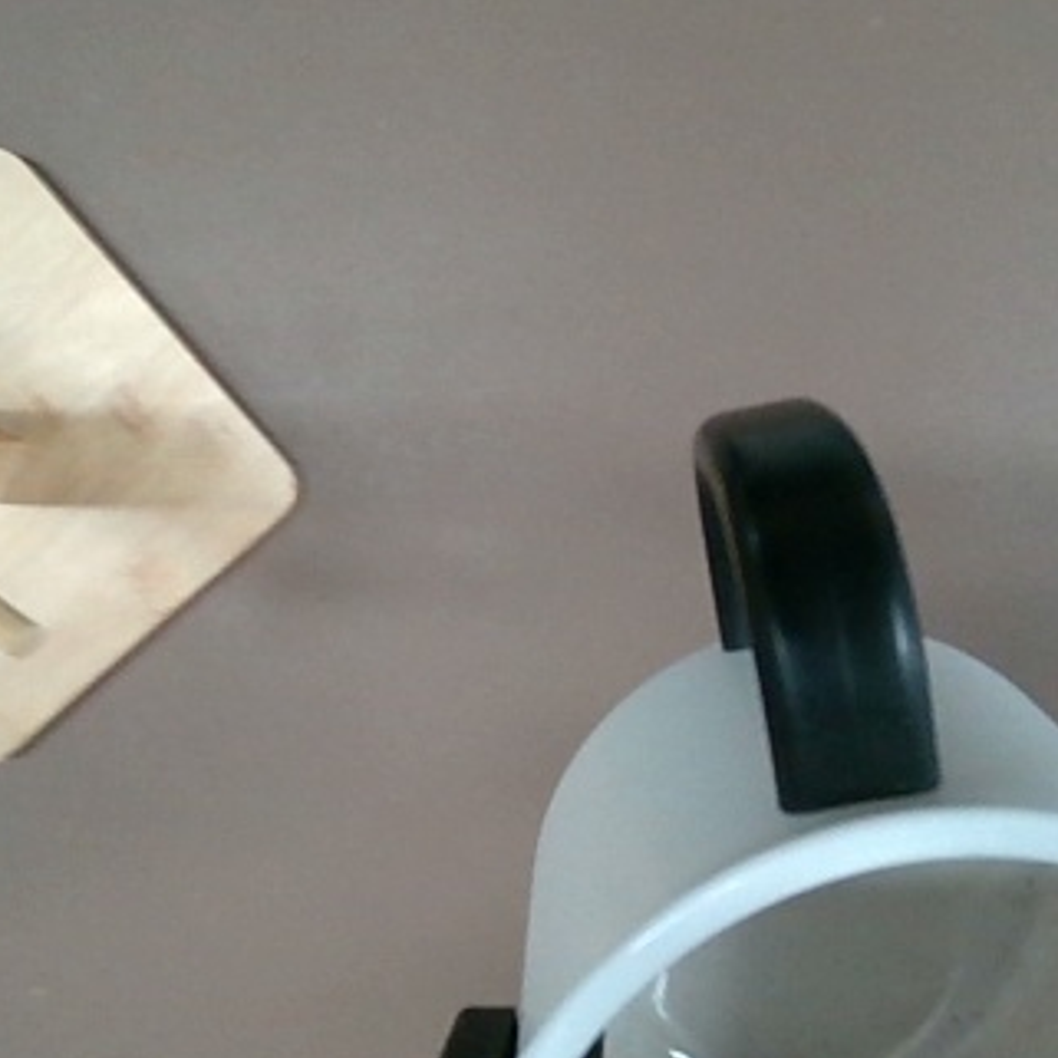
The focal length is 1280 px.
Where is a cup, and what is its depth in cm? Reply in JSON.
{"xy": [871, 940], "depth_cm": 20.4}
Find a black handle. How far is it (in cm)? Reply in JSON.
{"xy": [812, 594], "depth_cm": 11.9}
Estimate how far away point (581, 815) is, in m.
0.17
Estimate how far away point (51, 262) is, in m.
0.44
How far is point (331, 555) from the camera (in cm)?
46.2
